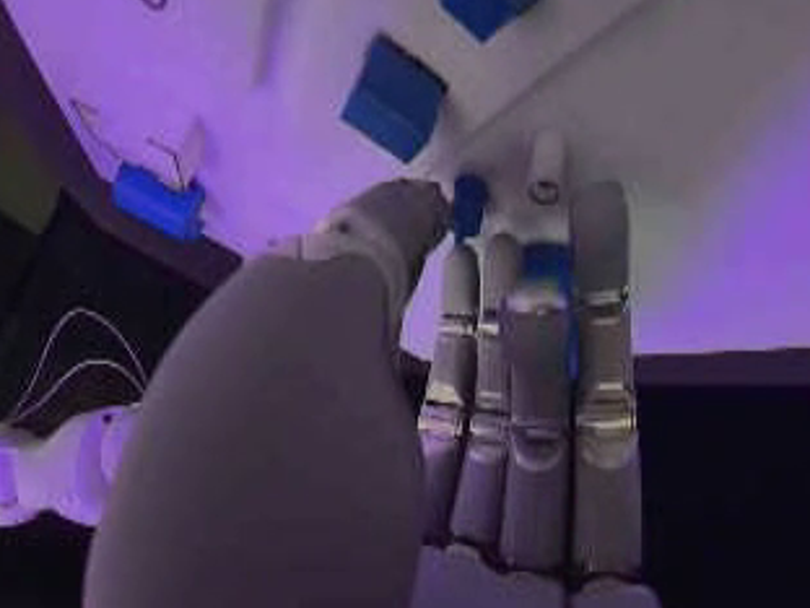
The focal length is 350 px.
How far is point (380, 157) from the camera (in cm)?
12.4
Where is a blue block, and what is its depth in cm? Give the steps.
Location: (395, 102)
Edge pixels: (359, 73), (433, 127)
Apparent size = √((433 − 359)² + (127 − 73)²) = 92 px
Real size ≈ 2.1 cm
Depth = focal length × real size / apparent size = 350 × 2.1 / 92 = 8.0 cm
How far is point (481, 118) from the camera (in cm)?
8.8
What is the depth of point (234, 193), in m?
0.204
